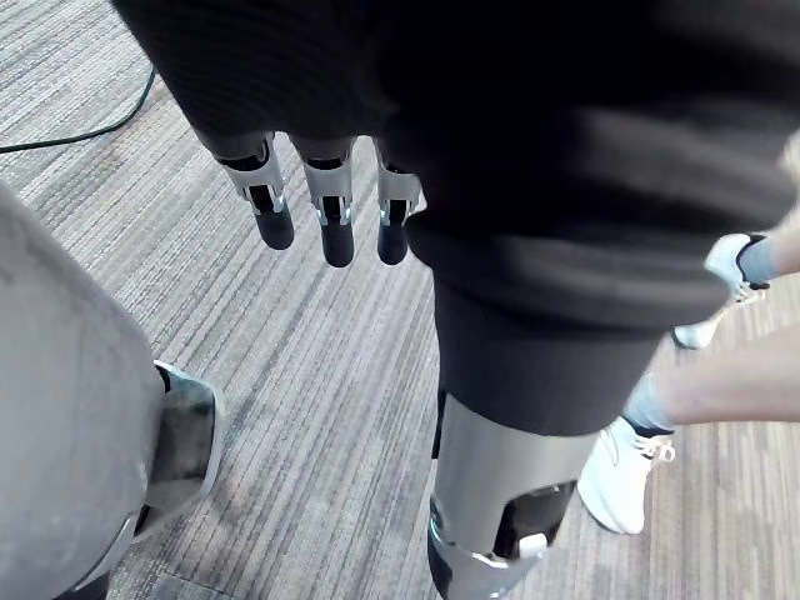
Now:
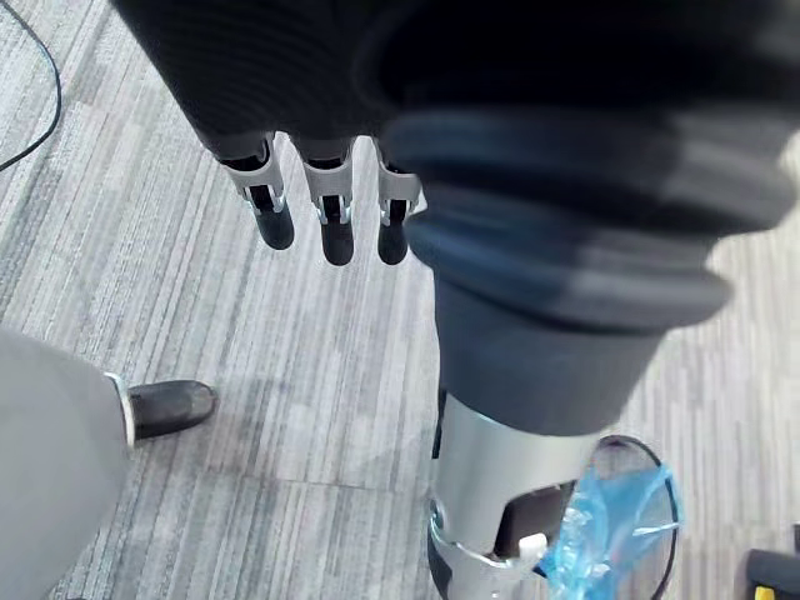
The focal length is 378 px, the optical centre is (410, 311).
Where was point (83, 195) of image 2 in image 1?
[141, 188]
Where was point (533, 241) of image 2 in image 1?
on the gripper
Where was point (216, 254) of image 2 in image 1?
[270, 287]
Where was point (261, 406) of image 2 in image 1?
[271, 498]
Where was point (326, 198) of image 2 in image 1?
on the gripper
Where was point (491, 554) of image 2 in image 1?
on the gripper
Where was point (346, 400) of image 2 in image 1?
[381, 511]
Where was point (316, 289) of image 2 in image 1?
[373, 354]
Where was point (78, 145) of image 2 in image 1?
[155, 138]
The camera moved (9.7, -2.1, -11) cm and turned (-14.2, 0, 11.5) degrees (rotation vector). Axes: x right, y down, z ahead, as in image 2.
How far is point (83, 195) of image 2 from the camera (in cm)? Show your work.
Same point in image 1: (141, 188)
Lens distortion: small
Corrected for the turn = (141, 188) rotated by (14.2, 0, -11.5) degrees = (83, 139)
Shift in y = 139 − 195 = -56 px
Pixels from centre = 139 − 311 = -172 px
Depth = (focal length × move down − pixels from centre × move ahead) ÷ shift = (378 × (-2.1) − (-172) × (-11)) ÷ (-56) = (-793.8 − 1892) ÷ (-56) = -2685.8 ÷ (-56) = 48.0 cm
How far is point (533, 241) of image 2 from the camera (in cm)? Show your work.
Same point in image 1: it moves with the camera, so can't triangulate
Depth by eye ≈ 5.4 cm
